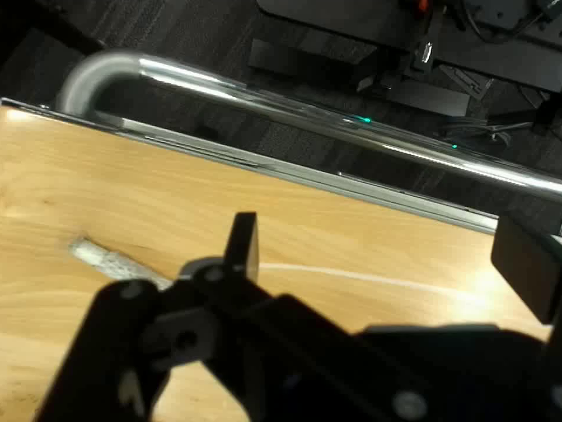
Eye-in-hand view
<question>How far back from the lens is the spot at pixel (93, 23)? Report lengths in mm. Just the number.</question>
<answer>1114</answer>
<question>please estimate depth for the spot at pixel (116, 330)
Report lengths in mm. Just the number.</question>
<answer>94</answer>
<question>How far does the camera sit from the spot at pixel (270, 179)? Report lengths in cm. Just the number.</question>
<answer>32.5</answer>
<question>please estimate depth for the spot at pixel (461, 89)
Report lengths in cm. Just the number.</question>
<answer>124.6</answer>
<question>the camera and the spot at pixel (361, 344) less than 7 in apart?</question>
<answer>Yes.</answer>
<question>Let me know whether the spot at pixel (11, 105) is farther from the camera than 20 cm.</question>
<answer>Yes.</answer>
